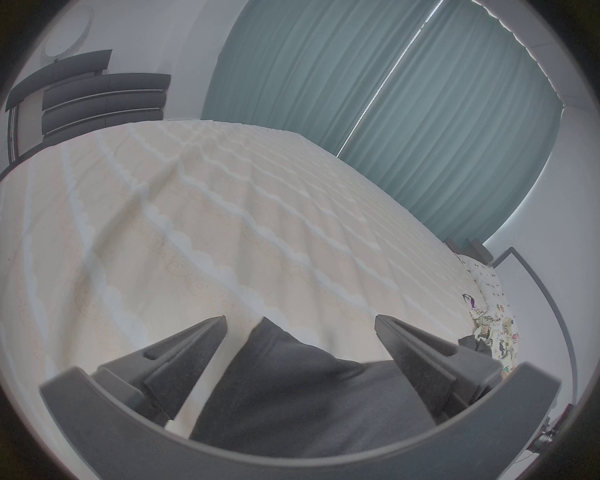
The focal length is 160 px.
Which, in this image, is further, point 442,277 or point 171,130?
point 442,277

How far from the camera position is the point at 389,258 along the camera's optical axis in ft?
1.004

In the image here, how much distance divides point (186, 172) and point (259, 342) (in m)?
0.242

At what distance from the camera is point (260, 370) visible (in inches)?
3.39

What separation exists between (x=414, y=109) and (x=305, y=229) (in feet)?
4.691

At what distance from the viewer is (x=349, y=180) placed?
636 millimetres

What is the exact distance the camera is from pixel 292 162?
0.436 m

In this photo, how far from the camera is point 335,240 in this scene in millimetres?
252

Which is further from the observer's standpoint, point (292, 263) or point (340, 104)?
point (340, 104)

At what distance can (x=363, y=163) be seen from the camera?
1.194m

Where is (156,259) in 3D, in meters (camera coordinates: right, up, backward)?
(-0.118, -0.016, -0.109)

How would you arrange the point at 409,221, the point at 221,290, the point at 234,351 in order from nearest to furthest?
the point at 234,351 < the point at 221,290 < the point at 409,221

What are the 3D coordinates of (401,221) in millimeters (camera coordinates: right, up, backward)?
(437, 79, -617)

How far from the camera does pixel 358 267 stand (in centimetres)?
23.6

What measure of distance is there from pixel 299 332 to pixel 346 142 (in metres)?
1.405

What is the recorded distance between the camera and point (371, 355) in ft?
0.457

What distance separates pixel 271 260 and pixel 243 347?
89mm

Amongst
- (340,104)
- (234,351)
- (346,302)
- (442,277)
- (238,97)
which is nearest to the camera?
(234,351)

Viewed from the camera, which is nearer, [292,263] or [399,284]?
[292,263]

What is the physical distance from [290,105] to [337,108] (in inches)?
15.69

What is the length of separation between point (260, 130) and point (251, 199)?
21.95 inches

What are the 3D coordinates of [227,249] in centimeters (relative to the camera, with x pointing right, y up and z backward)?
(-6.9, -0.9, -15.2)

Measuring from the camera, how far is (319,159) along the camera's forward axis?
652mm
